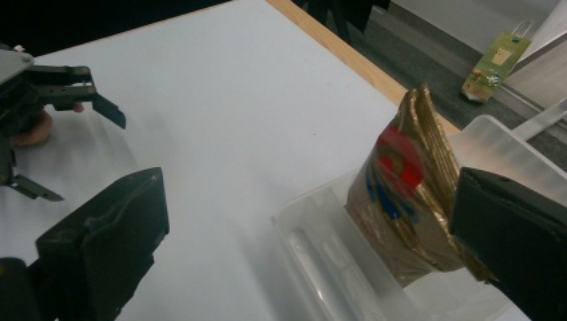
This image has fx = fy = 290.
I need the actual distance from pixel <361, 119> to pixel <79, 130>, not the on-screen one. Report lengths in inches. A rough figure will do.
around 15 inches
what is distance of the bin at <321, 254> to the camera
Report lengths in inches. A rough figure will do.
around 11 inches
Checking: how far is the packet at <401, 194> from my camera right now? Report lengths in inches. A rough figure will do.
around 7 inches
